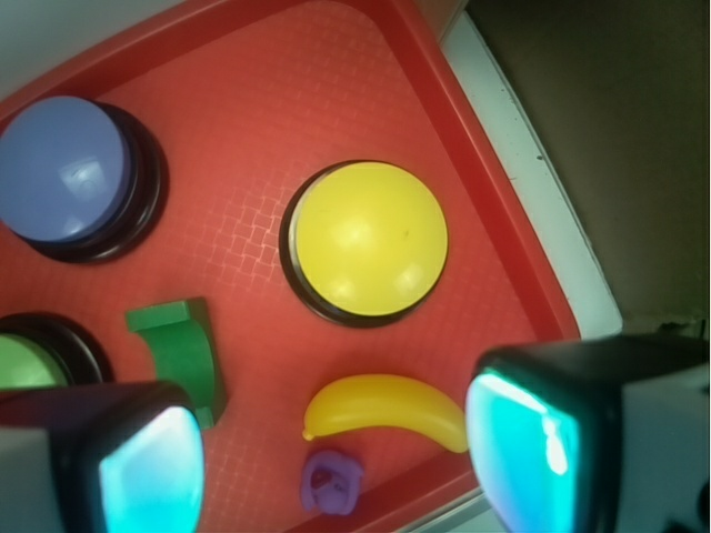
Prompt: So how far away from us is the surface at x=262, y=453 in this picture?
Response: approx. 20 cm

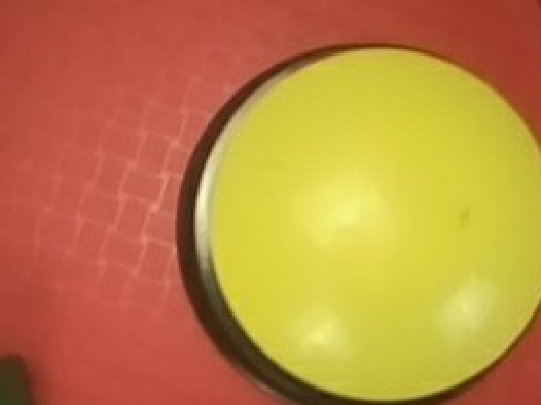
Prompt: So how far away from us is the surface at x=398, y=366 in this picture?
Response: approx. 13 cm

